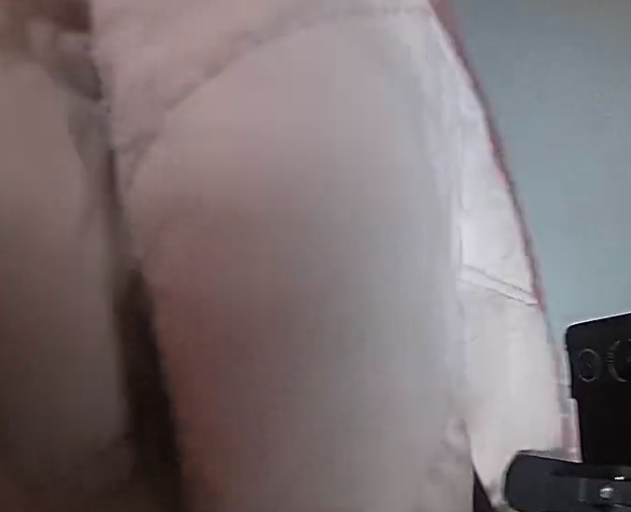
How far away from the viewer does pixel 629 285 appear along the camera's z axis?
1073mm

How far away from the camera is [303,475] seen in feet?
0.22

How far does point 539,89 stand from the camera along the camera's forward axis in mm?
1279

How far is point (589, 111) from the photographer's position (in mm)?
1184

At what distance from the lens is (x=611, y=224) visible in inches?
43.43

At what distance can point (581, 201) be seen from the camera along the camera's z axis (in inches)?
45.22

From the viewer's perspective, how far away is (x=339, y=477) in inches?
2.64

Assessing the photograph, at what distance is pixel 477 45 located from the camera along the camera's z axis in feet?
4.65
